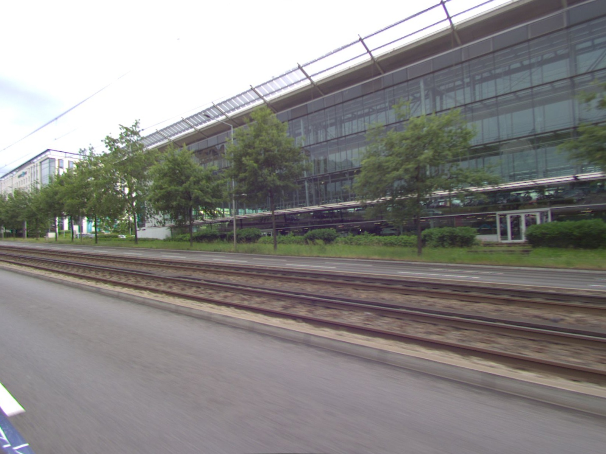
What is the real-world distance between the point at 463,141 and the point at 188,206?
24468 millimetres

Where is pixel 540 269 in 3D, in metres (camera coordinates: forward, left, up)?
(17.73, -10.86, -1.89)

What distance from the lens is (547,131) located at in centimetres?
2966

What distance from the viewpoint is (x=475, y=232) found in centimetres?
2720

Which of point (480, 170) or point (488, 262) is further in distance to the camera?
point (480, 170)

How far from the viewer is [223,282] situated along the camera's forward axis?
37.3 ft

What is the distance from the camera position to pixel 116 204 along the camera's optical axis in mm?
44174

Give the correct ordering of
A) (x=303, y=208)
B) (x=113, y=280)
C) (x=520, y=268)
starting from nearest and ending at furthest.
1. (x=113, y=280)
2. (x=520, y=268)
3. (x=303, y=208)

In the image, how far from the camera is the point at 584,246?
22924mm

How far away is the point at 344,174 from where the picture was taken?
43050mm

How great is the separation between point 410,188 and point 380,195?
199 centimetres

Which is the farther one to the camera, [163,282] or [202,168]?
[202,168]

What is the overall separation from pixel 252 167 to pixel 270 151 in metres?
2.15

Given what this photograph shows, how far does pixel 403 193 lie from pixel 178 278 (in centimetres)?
1514

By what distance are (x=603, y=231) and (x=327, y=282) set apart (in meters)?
19.3

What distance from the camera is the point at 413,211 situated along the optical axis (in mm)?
21931

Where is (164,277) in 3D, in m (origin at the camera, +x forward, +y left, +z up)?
(12.87, 4.80, -1.69)

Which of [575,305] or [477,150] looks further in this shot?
[477,150]

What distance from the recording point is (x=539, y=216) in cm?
3045

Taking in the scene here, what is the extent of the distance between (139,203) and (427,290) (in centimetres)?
4351

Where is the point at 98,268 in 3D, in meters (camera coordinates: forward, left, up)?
(16.55, 9.15, -1.82)

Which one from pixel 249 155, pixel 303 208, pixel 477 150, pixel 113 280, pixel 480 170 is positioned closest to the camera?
pixel 113 280

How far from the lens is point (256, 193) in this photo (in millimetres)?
32488
